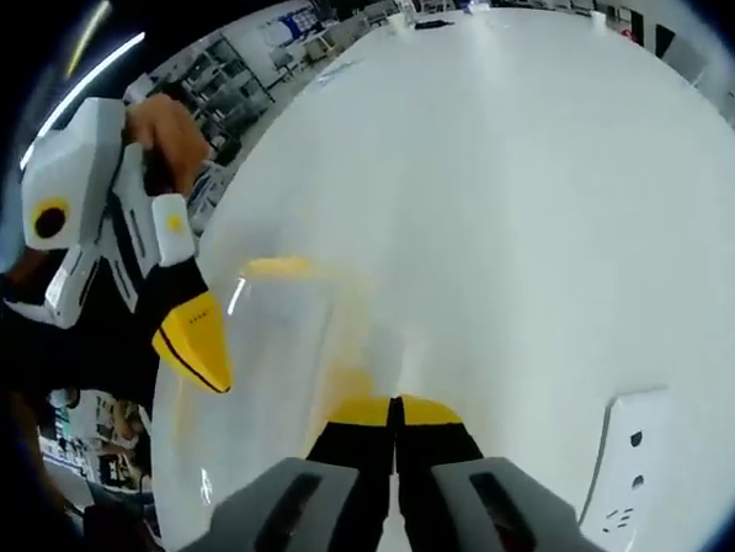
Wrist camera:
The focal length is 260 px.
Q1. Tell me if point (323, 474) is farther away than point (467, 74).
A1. no

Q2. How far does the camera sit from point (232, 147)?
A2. The camera is 2.850 m from point (232, 147).

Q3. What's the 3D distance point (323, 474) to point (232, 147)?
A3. Roughly 3.791 m.

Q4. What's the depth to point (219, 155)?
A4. 2.774 m.

